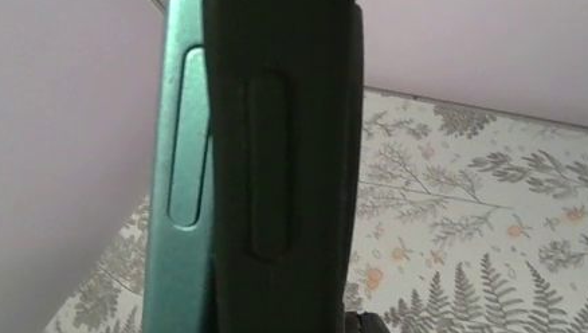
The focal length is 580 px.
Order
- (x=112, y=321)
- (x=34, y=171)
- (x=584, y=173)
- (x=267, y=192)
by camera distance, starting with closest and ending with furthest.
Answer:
(x=267, y=192) < (x=584, y=173) < (x=112, y=321) < (x=34, y=171)

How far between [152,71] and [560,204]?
462 millimetres

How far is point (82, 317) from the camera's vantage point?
573 mm

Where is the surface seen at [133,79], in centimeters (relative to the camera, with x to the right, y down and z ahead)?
(-18.2, -9.9, 65.6)

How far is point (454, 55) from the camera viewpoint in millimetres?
464

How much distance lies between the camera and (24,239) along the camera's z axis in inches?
24.12

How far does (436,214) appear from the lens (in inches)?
17.80

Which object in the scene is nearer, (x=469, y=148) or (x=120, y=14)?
(x=469, y=148)

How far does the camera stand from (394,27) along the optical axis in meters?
0.478

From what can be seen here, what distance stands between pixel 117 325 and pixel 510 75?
41.1 cm

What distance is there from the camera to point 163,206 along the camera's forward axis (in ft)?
0.206

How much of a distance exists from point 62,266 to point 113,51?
9.66 inches

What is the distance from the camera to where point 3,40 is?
1.805 ft

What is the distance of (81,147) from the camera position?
0.631 m

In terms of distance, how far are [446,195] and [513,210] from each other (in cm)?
5.5

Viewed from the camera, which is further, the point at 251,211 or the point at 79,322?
the point at 79,322

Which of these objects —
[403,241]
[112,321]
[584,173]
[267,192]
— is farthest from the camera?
[112,321]

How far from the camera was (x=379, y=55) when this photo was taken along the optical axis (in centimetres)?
52.7

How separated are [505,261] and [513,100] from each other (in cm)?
14.0

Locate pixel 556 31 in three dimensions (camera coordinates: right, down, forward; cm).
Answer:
(17.6, -9.0, 37.7)

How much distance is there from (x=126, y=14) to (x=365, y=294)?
403mm

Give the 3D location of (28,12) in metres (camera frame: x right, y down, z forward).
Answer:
(-0.258, -0.150, 0.559)

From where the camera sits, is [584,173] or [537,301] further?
[584,173]
